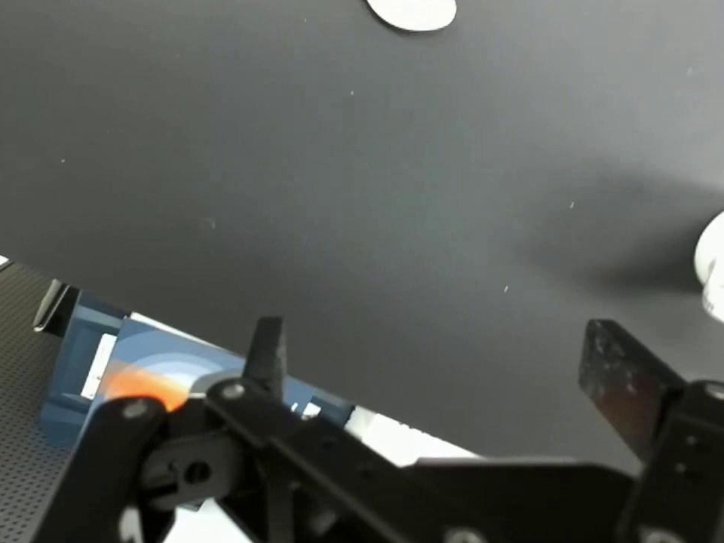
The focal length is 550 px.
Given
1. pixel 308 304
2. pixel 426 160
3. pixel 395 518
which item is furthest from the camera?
pixel 308 304

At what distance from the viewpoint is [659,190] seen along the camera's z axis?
14.71 inches

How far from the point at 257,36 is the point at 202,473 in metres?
0.272

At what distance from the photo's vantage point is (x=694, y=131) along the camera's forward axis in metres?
0.363

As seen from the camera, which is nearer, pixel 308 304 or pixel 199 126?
pixel 199 126

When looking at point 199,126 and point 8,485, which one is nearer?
point 199,126

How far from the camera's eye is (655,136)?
1.186 feet

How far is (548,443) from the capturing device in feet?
1.424

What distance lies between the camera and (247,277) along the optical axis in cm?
36.5

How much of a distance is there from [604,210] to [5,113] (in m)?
0.377

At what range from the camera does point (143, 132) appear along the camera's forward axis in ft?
1.074

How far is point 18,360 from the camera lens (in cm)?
78.3

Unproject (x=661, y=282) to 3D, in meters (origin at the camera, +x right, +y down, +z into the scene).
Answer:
(0.208, 0.008, 0.396)

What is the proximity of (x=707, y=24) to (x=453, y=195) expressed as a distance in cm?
17.8

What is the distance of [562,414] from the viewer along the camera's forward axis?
0.426 meters

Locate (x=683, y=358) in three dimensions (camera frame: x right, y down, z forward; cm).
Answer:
(23.5, 6.4, 41.9)

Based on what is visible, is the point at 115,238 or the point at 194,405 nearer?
the point at 194,405

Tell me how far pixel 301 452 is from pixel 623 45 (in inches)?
13.56

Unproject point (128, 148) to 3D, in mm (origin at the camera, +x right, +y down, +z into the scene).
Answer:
(-142, -75, 330)

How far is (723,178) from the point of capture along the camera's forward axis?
1.232 ft

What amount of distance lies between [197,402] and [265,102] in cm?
25.0

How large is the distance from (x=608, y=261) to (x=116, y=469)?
0.366 metres

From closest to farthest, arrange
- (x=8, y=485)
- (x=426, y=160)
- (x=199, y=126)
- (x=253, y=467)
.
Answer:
(x=253, y=467), (x=199, y=126), (x=426, y=160), (x=8, y=485)
